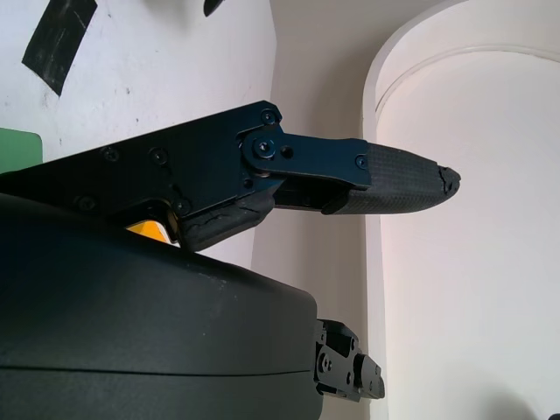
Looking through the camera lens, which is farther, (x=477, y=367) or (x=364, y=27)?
(x=364, y=27)

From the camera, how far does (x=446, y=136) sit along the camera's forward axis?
110.8 centimetres

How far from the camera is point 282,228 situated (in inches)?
33.54

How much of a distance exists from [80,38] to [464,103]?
121.4cm

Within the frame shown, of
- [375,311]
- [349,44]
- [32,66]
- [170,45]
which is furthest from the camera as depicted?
[349,44]

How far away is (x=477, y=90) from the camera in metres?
1.17

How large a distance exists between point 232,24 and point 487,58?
1.06 metres

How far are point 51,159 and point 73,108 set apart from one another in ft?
0.13

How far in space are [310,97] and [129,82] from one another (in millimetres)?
973

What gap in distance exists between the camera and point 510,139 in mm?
1058

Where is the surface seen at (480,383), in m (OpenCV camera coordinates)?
(0.450, 0.402, 0.793)

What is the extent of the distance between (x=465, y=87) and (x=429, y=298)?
2.570 feet

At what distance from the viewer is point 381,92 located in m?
1.30

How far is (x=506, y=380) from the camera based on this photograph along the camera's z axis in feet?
2.61

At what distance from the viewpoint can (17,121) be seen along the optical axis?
0.18 meters

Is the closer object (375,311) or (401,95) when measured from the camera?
(375,311)

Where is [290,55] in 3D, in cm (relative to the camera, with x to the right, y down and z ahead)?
(1.3, -54.1, 119.1)

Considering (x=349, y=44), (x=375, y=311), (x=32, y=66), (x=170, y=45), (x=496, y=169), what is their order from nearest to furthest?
(x=32, y=66) < (x=170, y=45) < (x=375, y=311) < (x=496, y=169) < (x=349, y=44)

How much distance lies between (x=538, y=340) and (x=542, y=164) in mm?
519

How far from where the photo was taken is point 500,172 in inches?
39.63

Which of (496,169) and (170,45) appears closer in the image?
(170,45)

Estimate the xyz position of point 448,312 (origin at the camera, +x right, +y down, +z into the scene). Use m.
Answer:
(0.397, 0.250, 0.842)

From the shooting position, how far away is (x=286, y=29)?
1.22 meters
